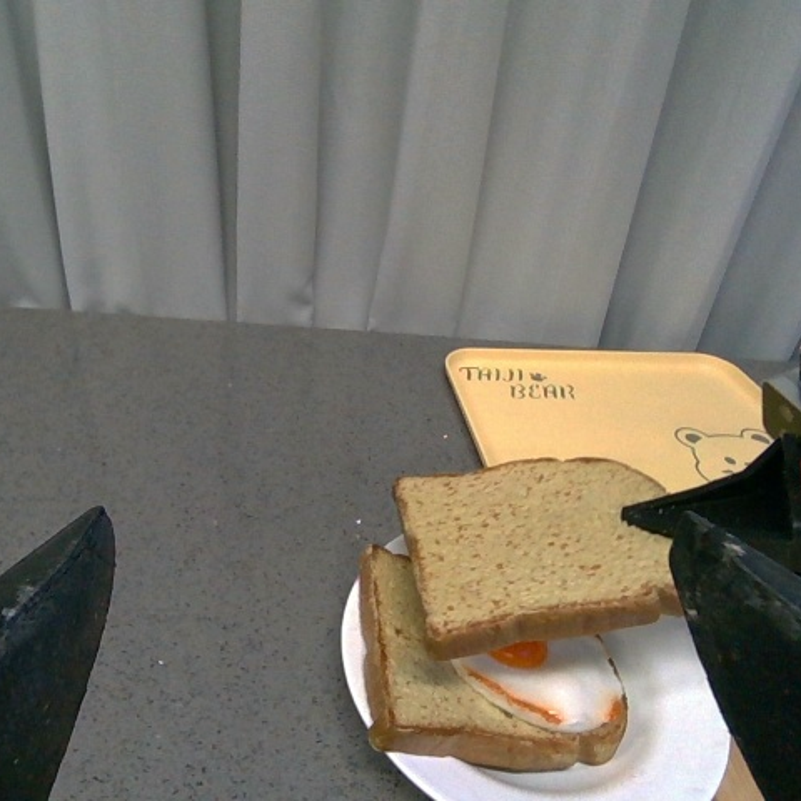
If I'm the end effector, what's the offset to the plate at column 654, row 750 from my fingertips (centimeters)? Roughly is fine. Tell me briefly.
15 cm right, 24 cm down and 12 cm forward in the gripper frame.
